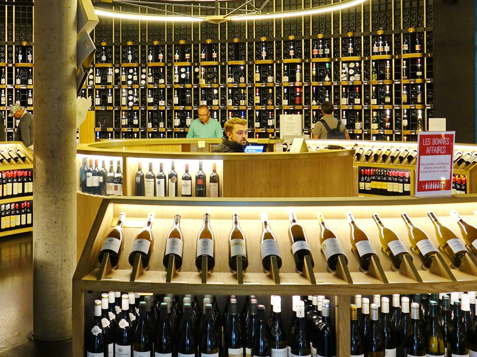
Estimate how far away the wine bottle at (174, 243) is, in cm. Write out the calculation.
Edges: (178, 214), (175, 271)
Actual span ≈ 24.6 cm
Span in the image = √((178 - 175)² + (271 - 214)²) = 57 px
Focal length ≈ 590 px
Depth = focal length × actual span / span in the image = 590 × 24.6 / 57 = 254.6 cm
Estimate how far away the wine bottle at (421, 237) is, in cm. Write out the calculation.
Edges: (401, 213), (432, 258)
Actual span ≈ 22.6 cm
Span in the image = √((432 - 401)² + (258 - 213)²) = 55 px
Depth = focal length × actual span / span in the image = 590 × 22.6 / 55 = 242.4 cm
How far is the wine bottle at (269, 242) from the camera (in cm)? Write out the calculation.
Edges: (262, 212), (275, 279)
Actual span ≈ 28.4 cm
Span in the image = √((275 - 262)² + (279 - 212)²) = 68 px
Depth = focal length × actual span / span in the image = 590 × 28.4 / 68 = 246.4 cm
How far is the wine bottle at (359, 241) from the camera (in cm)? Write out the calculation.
Edges: (346, 213), (370, 265)
Actual span ≈ 24.1 cm
Span in the image = √((370 - 346)² + (265 - 213)²) = 57 px
Depth = focal length × actual span / span in the image = 590 × 24.1 / 57 = 249.5 cm
